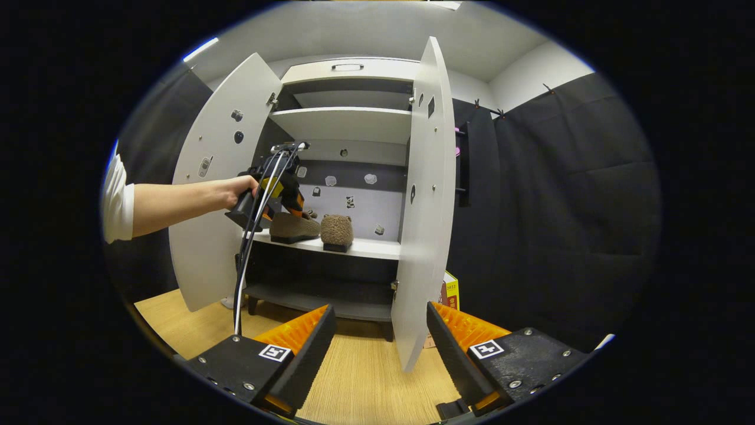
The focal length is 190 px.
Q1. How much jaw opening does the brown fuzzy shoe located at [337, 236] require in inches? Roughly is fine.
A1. The real width of the brown fuzzy shoe located at [337, 236] is roughly 3 inches.

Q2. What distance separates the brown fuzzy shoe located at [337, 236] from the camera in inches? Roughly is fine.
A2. Looking through the camera, the brown fuzzy shoe located at [337, 236] is about 16 inches away.

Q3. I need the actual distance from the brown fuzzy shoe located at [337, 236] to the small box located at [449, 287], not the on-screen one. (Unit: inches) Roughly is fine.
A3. The Euclidean distance from the brown fuzzy shoe located at [337, 236] to the small box located at [449, 287] measures 13 inches.

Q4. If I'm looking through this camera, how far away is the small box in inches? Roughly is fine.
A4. Measured from the camera, the small box is 17 inches away.

